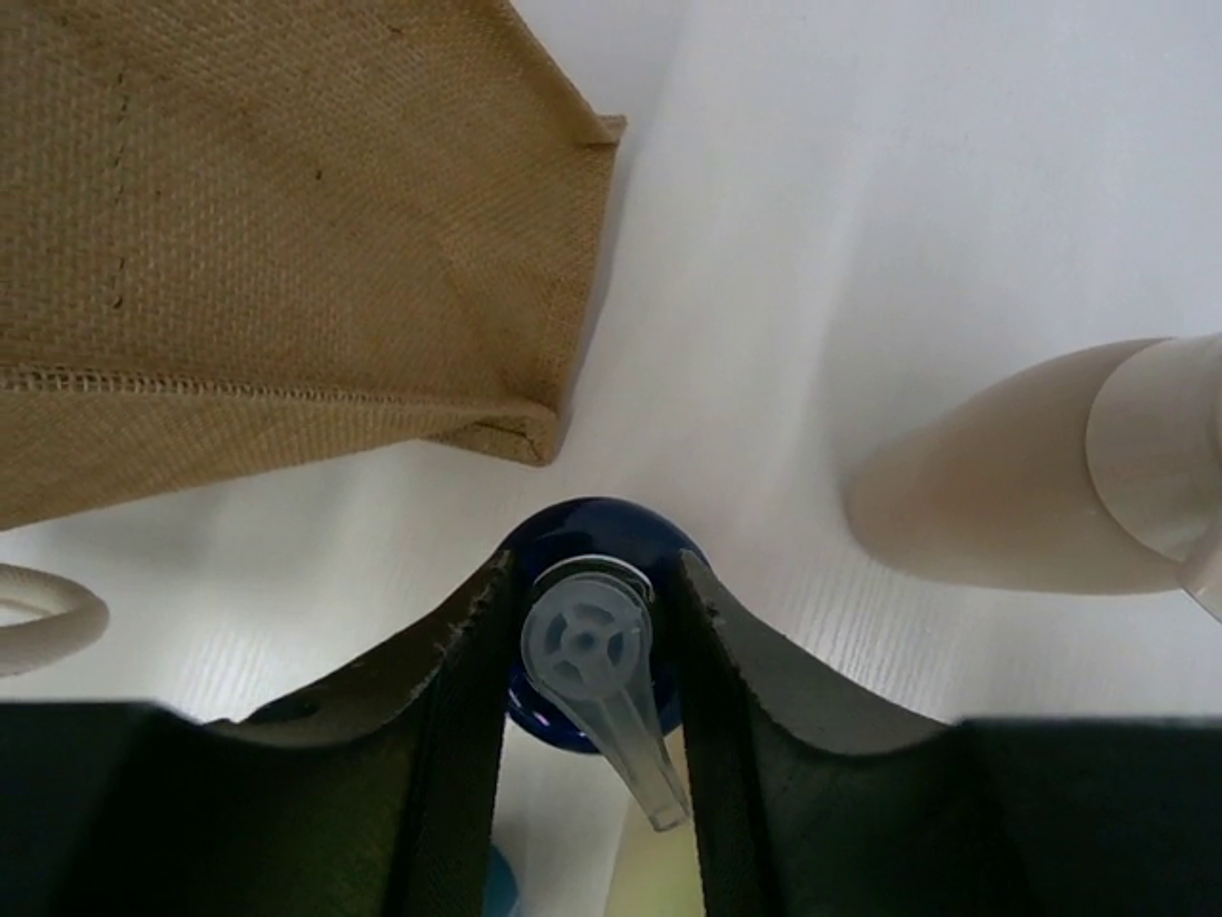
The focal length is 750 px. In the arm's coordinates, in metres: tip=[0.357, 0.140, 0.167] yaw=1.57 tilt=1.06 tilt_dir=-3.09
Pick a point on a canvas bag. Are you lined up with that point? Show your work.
Canvas bag: pixel (273, 323)
Where the gripper would land if lowered vertically: (592, 566)
Gap right in the picture ~ -0.083 m
Gap up in the picture ~ 0.060 m
Picture right, in the arm's axes = (cos(yaw), sin(yaw)) = (cos(1.57), sin(1.57)) = (0.001, 1.000)
Picture up, in the arm's axes = (-sin(yaw), cos(yaw)) = (-1.000, 0.001)
Move = gap right * picture right + gap up * picture up = -0.083 * (0.001, 1.000) + 0.060 * (-1.000, 0.001) = (-0.060, -0.083) m
Goal = tip + move = (0.357, 0.140) + (-0.060, -0.083) = (0.297, 0.057) m
Length of the move = sqrt((-0.060)**2 + (-0.083)**2) = 0.102 m
Lined up (within 0.02 m)? 0.102 >= 0.02, so no
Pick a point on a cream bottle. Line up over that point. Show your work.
Cream bottle: pixel (1072, 478)
Where the gripper would land if lowered vertically: (592, 566)
Gap right in the picture ~ 0.098 m
Gap up in the picture ~ 0.018 m
Picture right, in the arm's axes = (cos(yaw), sin(yaw)) = (cos(1.57), sin(1.57)) = (0.001, 1.000)
Picture up, in the arm's axes = (-sin(yaw), cos(yaw)) = (-1.000, 0.001)
Move = gap right * picture right + gap up * picture up = 0.098 * (0.001, 1.000) + 0.018 * (-1.000, 0.001) = (-0.018, 0.098) m
Goal = tip + move = (0.357, 0.140) + (-0.018, 0.098) = (0.339, 0.238) m
Length of the move = sqrt((-0.018)**2 + 0.098**2) = 0.100 m
Lined up before the move (within 0.02 m)? 0.100 >= 0.02, so no
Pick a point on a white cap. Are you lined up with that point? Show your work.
White cap: pixel (1156, 411)
Where the gripper would land if lowered vertically: (592, 566)
Gap right in the picture ~ 0.102 m
Gap up in the picture ~ 0.026 m
Picture right, in the arm's axes = (cos(yaw), sin(yaw)) = (cos(1.57), sin(1.57)) = (0.001, 1.000)
Picture up, in the arm's axes = (-sin(yaw), cos(yaw)) = (-1.000, 0.001)
Move = gap right * picture right + gap up * picture up = 0.102 * (0.001, 1.000) + 0.026 * (-1.000, 0.001) = (-0.026, 0.102) m
Goal = tip + move = (0.357, 0.140) + (-0.026, 0.102) = (0.331, 0.242) m
Length of the move = sqrt((-0.026)**2 + 0.102**2) = 0.105 m
Lined up (within 0.02 m)? 0.105 >= 0.02, so no
